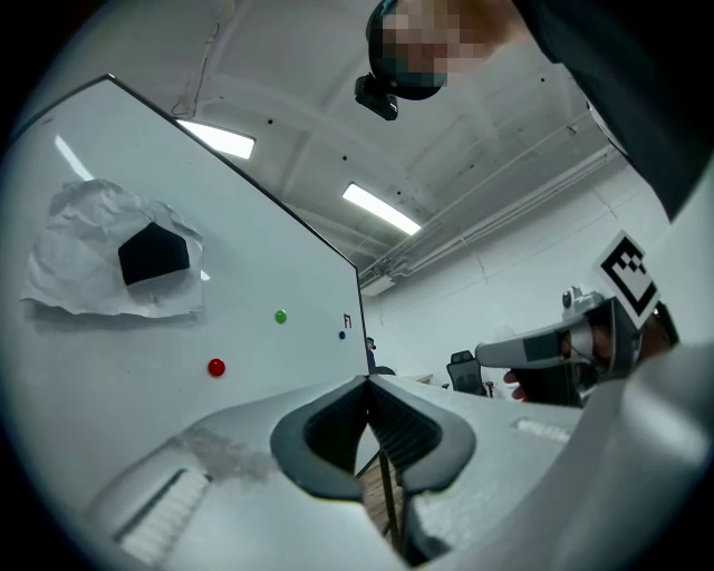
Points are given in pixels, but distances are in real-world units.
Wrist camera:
Q1. How long would a straight line from the spot at pixel (470, 301) to the spot at pixel (306, 327) be?
A1. 3.14 m

Q2. Which is nearer to the camera, would you say: the spot at pixel (269, 241) or the spot at pixel (319, 253)?
A2. the spot at pixel (269, 241)

Q3. Measured from the camera, is the spot at pixel (258, 149) farther than the spot at pixel (473, 279)? Yes or no?
A3. no

Q4. Looking at this photo, would you say the spot at pixel (306, 327) is nearer to the camera than the spot at pixel (470, 301)? Yes or no?
A4. yes

Q5. Say the depth of the spot at pixel (304, 180).
A5. 2.22 m

Q6. How far apart, point to point, are the spot at pixel (258, 149) and the spot at pixel (304, 180)?
A6. 0.78 m

